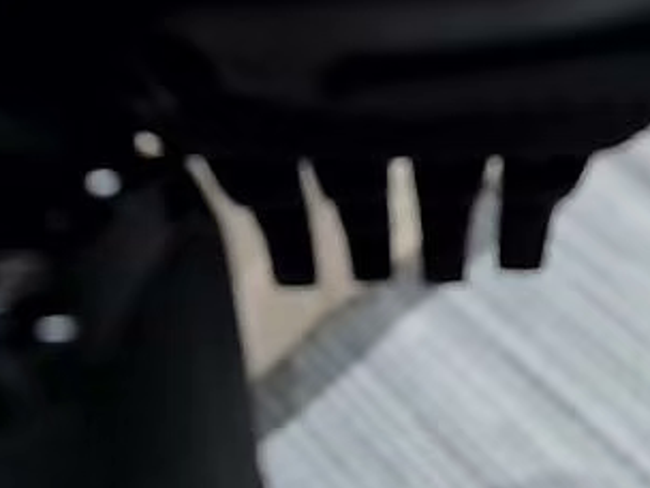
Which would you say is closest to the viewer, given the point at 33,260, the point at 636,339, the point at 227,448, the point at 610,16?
the point at 610,16

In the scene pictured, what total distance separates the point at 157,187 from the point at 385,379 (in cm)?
56.7

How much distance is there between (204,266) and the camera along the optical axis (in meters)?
0.096

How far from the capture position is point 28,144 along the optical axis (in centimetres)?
8.0

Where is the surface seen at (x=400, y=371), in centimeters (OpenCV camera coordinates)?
(7.6, 12.6, 63.2)

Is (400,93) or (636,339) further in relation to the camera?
(636,339)

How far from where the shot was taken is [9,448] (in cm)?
8.1

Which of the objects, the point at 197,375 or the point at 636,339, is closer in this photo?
the point at 197,375

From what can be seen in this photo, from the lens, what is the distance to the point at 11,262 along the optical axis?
3.20 inches

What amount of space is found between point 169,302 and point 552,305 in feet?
1.948

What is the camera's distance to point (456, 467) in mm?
575

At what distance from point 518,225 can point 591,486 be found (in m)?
0.510

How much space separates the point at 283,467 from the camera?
618mm

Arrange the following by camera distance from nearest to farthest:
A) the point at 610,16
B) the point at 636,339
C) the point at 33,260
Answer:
the point at 610,16
the point at 33,260
the point at 636,339

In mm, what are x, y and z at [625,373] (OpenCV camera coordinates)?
(286, 123, 575)

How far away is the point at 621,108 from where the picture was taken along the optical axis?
2.56 inches

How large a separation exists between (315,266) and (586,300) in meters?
0.564

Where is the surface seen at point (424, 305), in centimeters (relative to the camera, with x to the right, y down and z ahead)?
(10.4, 6.3, 66.0)

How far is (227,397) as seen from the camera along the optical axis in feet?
0.341

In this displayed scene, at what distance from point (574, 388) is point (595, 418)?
0.111ft

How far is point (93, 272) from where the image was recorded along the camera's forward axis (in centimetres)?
8.2

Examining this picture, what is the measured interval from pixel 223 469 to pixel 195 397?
1.7cm

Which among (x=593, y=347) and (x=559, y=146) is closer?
(x=559, y=146)
